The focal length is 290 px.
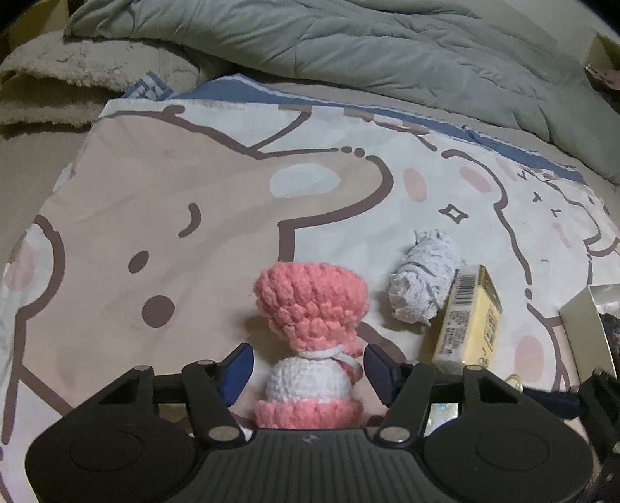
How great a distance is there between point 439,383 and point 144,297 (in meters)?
0.191

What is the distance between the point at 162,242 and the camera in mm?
211

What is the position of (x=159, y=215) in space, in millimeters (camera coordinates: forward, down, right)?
(223, -58, -129)

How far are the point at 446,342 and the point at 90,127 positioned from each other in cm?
52.0

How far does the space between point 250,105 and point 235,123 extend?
0.122 ft

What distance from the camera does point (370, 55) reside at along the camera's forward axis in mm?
393

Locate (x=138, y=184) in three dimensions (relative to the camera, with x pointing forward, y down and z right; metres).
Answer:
(0.230, -0.094, -0.163)

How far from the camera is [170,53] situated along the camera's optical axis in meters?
0.315

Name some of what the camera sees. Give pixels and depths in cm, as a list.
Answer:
- yellow packet (471, 317): 15.6 cm
- bed cover (136, 185): 22.9 cm
- crochet doll (310, 332): 14.0 cm

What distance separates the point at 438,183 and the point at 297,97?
0.219 meters

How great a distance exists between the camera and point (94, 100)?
281 millimetres

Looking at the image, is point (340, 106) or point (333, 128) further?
point (340, 106)

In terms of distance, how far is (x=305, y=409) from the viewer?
4.85 inches

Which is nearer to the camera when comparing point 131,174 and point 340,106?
point 131,174

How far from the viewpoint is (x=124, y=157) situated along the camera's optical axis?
23.4 centimetres

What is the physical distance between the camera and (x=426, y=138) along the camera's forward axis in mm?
325

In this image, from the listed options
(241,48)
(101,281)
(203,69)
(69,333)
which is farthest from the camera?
(203,69)

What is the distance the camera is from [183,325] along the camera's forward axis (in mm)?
178
